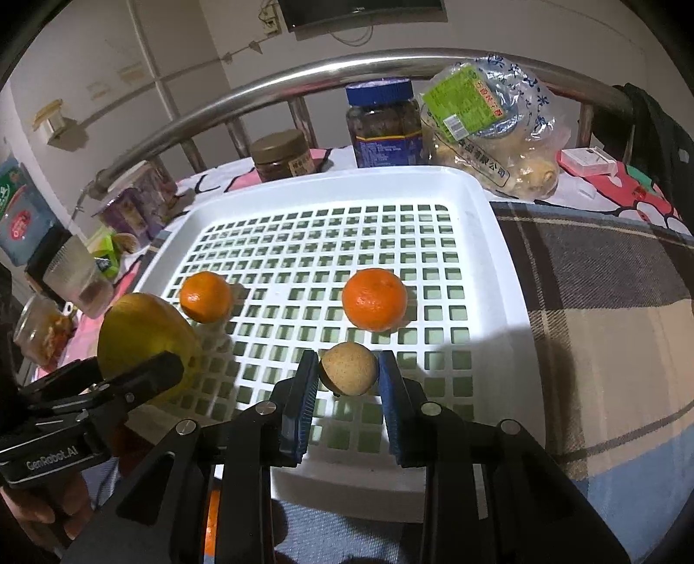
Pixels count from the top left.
Input: Estimate depth: the small round tan fruit at (348, 368).
1. 11.1 cm
2. 5.9 cm
Output: 1. 11.1 cm
Input: Is the spot at (287, 481) nearer than 5 cm to the camera or not?
1. Yes
2. No
Output: 2. No
Input: What's the z-distance of the square-holed grid floor at (431, 273) from the camera?
1. 17.7 cm
2. 5.7 cm
3. 10.0 cm
Output: 1. 17.7 cm
Input: The green label at (464, 103) and the brown-lidded jar at (282, 154): distance?
1. 20.8 cm
2. 9.7 cm
Output: 1. 20.8 cm
Input: From this vantage point, how far off is the spot at (139, 369)?
1. 4.8 cm
2. 2.4 cm
3. 9.8 cm
Output: 3. 9.8 cm
Input: What's the depth to the green label at (464, 103)?
1. 9.0 cm
2. 89.8 cm
3. 19.4 cm
4. 41.7 cm
Output: 3. 19.4 cm
Input: The square-holed grid floor at (431, 273) and the small round tan fruit at (348, 368): distance?
1. 2.4 cm
2. 9.9 cm
3. 20.2 cm
4. 4.8 cm
Output: 2. 9.9 cm
